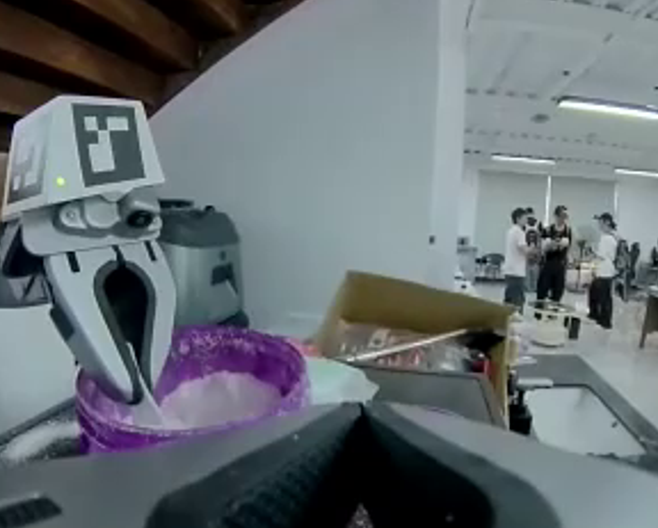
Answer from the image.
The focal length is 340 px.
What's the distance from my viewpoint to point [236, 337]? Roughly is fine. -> 1 ft
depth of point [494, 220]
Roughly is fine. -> 15 ft
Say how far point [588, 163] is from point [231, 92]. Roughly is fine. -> 15 ft
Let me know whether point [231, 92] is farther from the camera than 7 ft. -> nope
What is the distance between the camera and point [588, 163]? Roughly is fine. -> 12 ft
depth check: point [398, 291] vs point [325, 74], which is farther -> point [325, 74]
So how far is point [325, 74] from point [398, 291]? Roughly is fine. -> 3 ft
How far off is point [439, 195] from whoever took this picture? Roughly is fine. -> 5 ft
